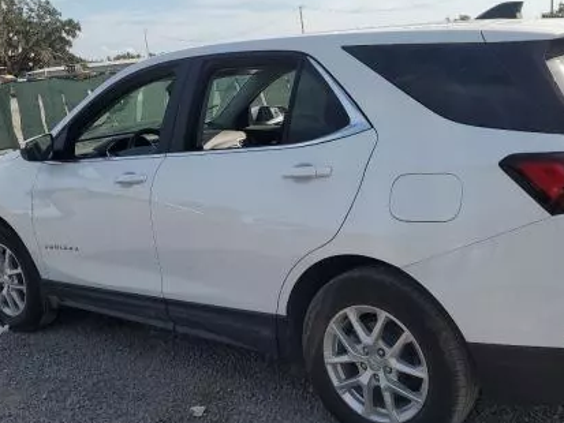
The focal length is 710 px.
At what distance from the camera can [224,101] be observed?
12.9 ft

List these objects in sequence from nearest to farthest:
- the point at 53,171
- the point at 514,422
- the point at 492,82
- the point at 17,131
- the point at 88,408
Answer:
the point at 492,82
the point at 514,422
the point at 88,408
the point at 53,171
the point at 17,131

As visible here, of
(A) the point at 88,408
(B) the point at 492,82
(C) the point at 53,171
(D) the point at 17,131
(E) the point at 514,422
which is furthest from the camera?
(D) the point at 17,131

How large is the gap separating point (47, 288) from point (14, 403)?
94 centimetres

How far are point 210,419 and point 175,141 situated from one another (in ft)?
4.62

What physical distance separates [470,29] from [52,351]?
10.7ft

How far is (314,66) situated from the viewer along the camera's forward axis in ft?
10.4

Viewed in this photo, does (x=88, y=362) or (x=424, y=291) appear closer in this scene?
(x=424, y=291)

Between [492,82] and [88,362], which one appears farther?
[88,362]

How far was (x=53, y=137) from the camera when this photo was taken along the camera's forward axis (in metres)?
4.42

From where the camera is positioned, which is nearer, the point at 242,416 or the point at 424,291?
the point at 424,291

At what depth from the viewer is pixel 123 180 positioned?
3.87 metres

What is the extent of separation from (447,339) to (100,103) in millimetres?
2549

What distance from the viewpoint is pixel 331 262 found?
3.02m

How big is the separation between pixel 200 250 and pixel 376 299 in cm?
104

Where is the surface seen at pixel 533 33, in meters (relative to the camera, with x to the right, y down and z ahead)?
(0.95, -0.67, 2.64)

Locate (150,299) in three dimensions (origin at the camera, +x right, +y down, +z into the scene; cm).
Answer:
(-71, 48, 390)

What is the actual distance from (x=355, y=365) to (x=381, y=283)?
0.49 meters

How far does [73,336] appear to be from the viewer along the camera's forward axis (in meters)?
4.79

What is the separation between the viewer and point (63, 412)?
3700 millimetres

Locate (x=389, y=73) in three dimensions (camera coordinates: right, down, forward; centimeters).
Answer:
(44, -57, 291)

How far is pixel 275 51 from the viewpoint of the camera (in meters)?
3.37

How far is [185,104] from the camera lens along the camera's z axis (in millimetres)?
3717
